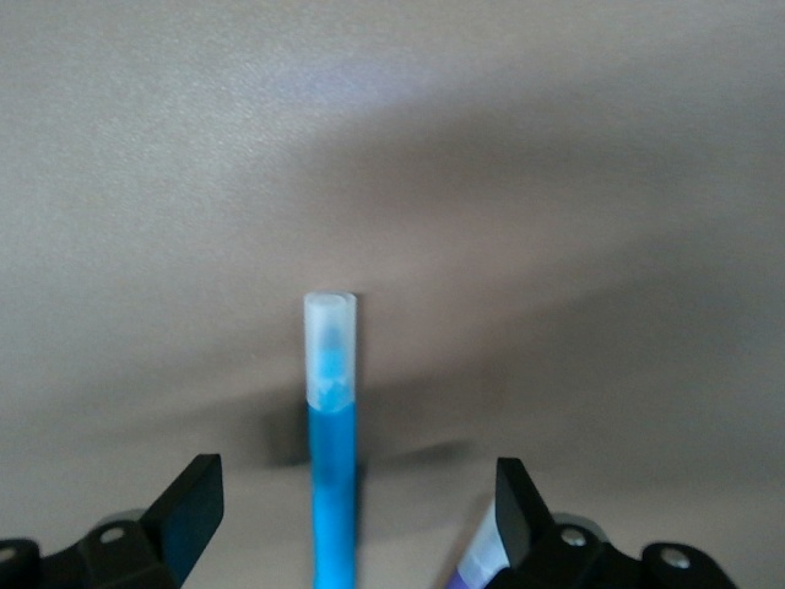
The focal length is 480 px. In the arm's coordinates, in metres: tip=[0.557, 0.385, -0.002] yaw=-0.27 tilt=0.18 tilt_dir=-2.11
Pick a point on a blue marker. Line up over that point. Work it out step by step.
Blue marker: pixel (331, 312)
Where the gripper would land: (365, 463)
Error right in the picture: about -0.008 m
Error up in the picture: about 0.058 m
Picture right, in the arm's axes = (cos(yaw), sin(yaw)) = (cos(-0.27), sin(-0.27)) = (0.964, -0.267)
Picture up, in the arm's axes = (-sin(yaw), cos(yaw)) = (0.267, 0.964)
Move = error right * picture right + error up * picture up = -0.008 * (0.964, -0.267) + 0.058 * (0.267, 0.964) = (0.008, 0.058) m
Goal = tip + move = (0.557, 0.385) + (0.008, 0.058) = (0.565, 0.443) m
Distance to move = sqrt(0.008^2 + 0.058^2) = 0.059 m
Lined up already (within 0.02 m)? 0.059 >= 0.02, so no
